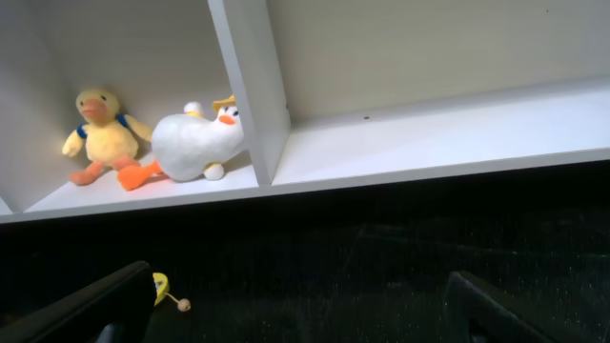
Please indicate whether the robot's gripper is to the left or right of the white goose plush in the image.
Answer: right
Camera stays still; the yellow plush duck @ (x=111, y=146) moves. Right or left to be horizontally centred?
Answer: right
